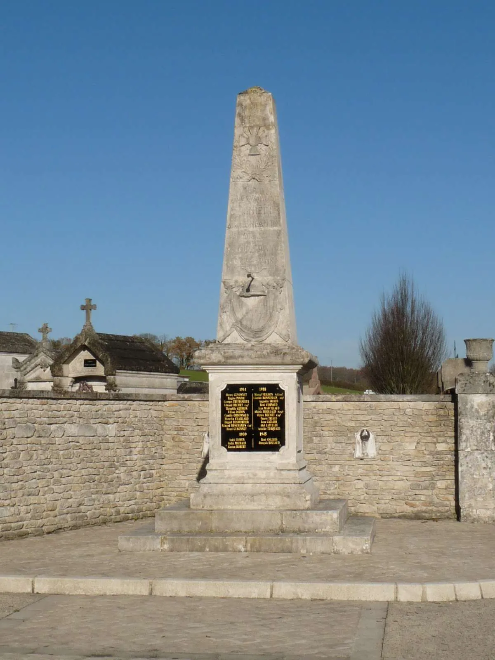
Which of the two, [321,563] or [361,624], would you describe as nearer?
[361,624]

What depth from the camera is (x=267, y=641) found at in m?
6.20

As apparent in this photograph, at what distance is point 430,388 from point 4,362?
17556 millimetres

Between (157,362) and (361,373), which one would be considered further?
(361,373)

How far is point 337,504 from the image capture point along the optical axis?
10727 millimetres

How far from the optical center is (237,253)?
35.0 ft

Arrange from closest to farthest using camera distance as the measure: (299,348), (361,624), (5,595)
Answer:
(361,624) < (5,595) < (299,348)

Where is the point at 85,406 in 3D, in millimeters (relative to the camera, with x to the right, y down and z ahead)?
(-2734, 1282, 13609)

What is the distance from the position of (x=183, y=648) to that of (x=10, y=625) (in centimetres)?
163

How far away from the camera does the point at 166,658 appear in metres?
5.74

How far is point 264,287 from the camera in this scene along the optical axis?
1054 centimetres

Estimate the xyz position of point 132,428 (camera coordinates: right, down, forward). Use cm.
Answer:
(-208, 178, 1455)

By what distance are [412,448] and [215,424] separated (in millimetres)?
5381

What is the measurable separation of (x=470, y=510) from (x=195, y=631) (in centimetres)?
855

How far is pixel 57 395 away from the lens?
1302cm

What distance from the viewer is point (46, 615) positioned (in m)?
7.11

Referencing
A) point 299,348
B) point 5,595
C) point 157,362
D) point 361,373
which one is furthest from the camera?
point 361,373

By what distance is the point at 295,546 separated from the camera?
31.0ft

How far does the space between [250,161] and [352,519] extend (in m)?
5.13

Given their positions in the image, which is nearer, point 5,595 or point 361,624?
point 361,624

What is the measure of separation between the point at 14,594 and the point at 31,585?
180 mm

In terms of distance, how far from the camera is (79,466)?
43.9 feet

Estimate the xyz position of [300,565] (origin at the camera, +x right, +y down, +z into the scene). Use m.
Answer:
(0.57, 2.53, 8.69)
